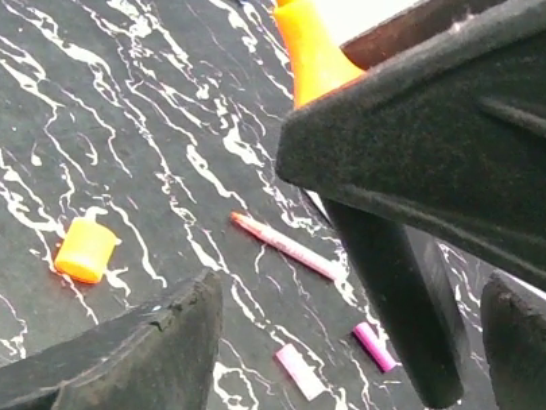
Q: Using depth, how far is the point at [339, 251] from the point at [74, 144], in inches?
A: Approximately 8.8in.
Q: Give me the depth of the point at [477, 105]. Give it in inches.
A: Approximately 3.2in.
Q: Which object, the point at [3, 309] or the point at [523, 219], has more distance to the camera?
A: The point at [3, 309].
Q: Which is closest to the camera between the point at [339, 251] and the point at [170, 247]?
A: The point at [170, 247].
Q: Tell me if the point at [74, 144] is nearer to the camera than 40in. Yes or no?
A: Yes.
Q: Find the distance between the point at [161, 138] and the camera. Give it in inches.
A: Approximately 18.2in.
